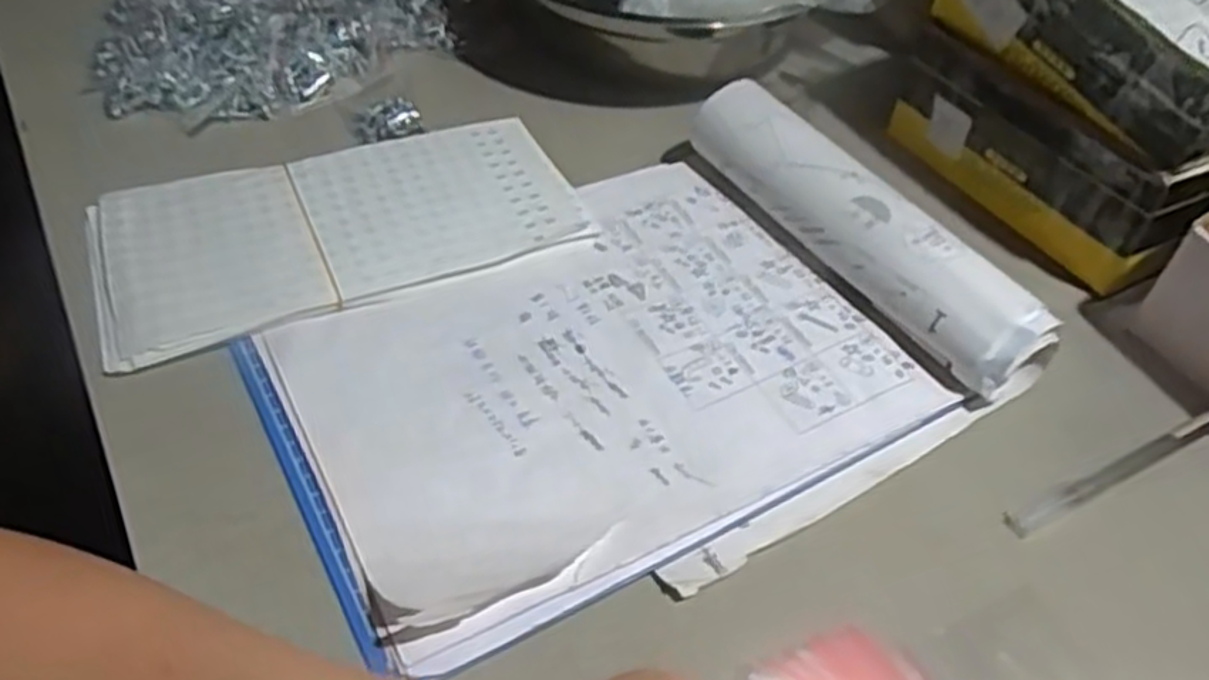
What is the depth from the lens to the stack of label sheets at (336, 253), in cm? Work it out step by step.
Edge pixels: (96, 292), (551, 159)
Actual size across the line of sight ≈ 25.1 cm
Size in the image = √((551 − 96)² + (292 − 159)²) = 474 px
Focal length ≈ 950 px
Distance = focal length × actual size / size in the image = 950 × 25.1 / 474 = 50.3 cm
